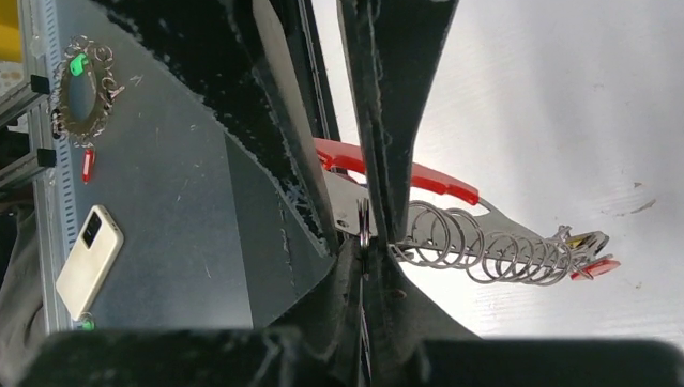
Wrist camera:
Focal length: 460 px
What is the distance between the camera and point x=101, y=299? No need to be exact.
Answer:
68 cm.
distance from camera to point x=137, y=159? No need to be exact.
Answer:
64 cm.
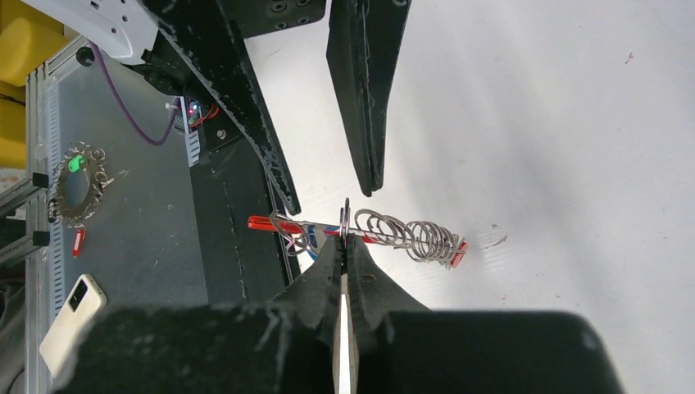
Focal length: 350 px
What is the distance between the camera and point x=657, y=264? No need to be exact.
Answer:
31 cm.
distance from camera to point x=42, y=71? No need to be exact.
Answer:
81 cm.
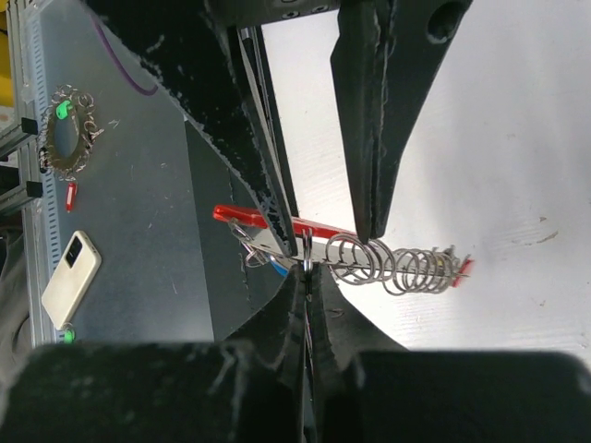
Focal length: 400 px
What is the distance between the camera and point x=384, y=208? No need to be exact.
Answer:
13 cm.
distance from camera to point x=77, y=174? No need to be exact.
Answer:
70 cm.
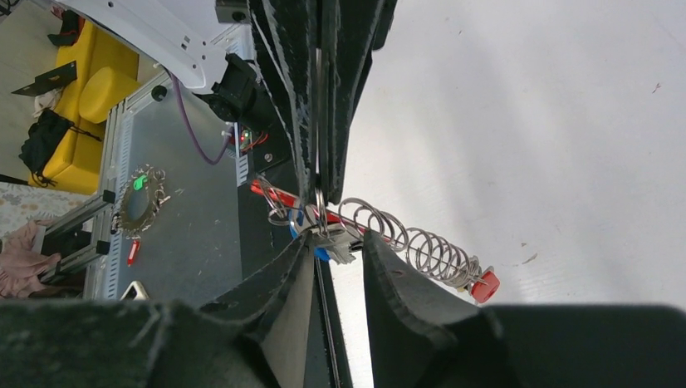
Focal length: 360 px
What is the distance between the camera and point x=149, y=253? No need to be exact.
Answer:
69 cm.
distance from camera to point x=63, y=136? No need to be exact.
Answer:
215 cm.
